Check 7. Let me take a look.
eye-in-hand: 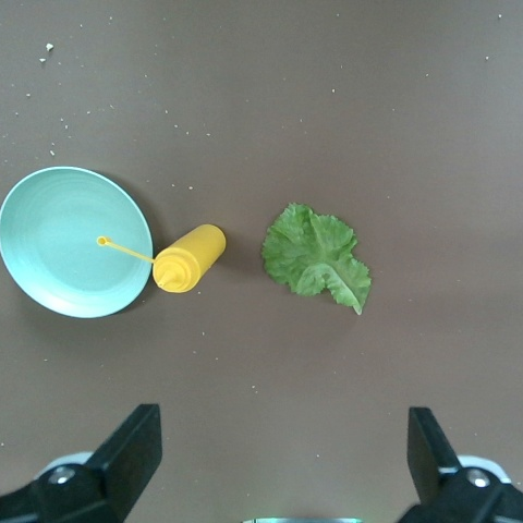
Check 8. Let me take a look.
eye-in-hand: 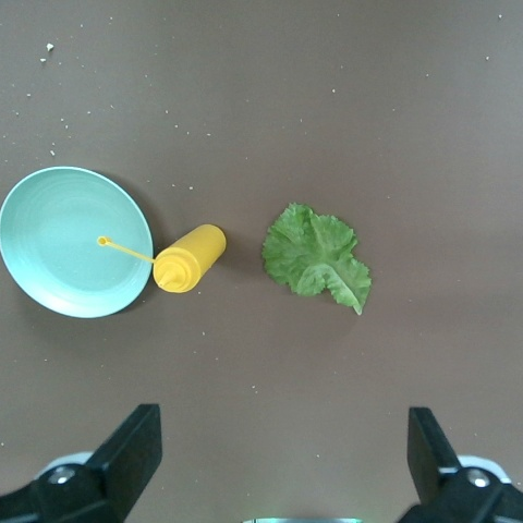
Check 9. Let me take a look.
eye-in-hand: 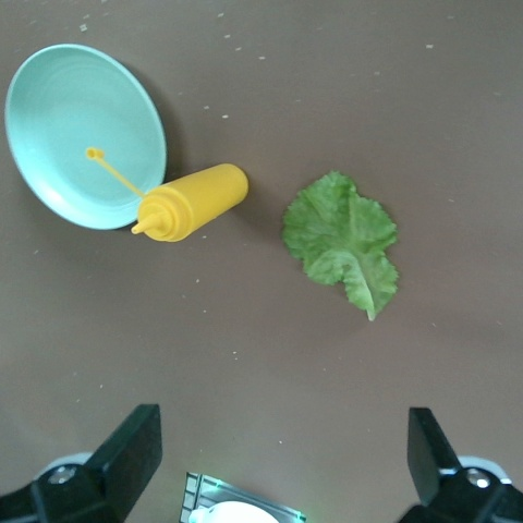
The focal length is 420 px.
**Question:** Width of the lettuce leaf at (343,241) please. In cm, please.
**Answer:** The lettuce leaf at (343,241) has a width of 14.9 centimeters.

